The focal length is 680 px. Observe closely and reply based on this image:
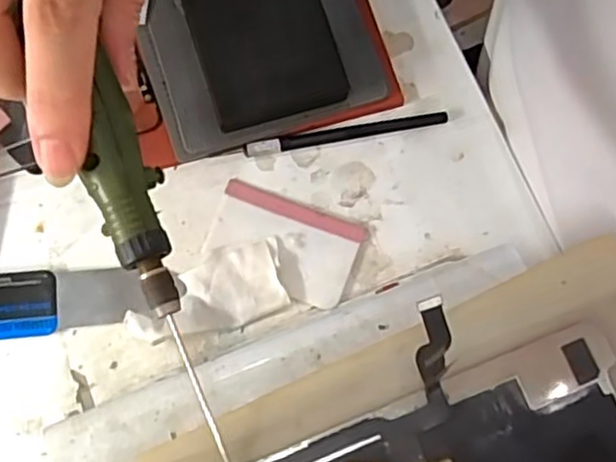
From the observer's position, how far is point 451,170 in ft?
1.285

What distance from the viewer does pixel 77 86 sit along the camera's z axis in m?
0.187

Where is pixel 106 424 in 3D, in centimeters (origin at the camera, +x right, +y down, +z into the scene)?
(-8.0, 7.7, 26.6)

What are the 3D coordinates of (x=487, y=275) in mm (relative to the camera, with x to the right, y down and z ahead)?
(76, 19, 291)

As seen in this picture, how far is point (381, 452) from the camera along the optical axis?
0.201 meters

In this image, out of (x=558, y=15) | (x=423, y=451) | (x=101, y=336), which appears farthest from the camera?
(x=101, y=336)

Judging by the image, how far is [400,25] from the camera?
411 mm

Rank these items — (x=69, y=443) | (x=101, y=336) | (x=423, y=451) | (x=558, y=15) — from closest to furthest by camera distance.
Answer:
(x=423, y=451), (x=69, y=443), (x=558, y=15), (x=101, y=336)

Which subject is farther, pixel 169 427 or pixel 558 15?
pixel 558 15

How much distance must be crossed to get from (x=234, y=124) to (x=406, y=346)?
0.639 feet

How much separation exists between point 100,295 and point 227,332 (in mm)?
70

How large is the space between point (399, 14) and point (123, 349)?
0.827 feet

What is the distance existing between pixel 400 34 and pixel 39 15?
271mm

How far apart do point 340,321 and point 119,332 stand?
5.26 inches

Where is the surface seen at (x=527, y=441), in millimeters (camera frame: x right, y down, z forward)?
(65, 63, 205)

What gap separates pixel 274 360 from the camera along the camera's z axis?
27.8 cm

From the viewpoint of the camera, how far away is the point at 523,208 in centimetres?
38.5

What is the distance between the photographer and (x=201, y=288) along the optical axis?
1.188 feet

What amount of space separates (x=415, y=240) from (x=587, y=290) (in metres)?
0.161

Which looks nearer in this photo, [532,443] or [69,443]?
[532,443]

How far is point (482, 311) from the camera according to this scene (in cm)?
22.1

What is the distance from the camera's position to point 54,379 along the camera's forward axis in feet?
1.144
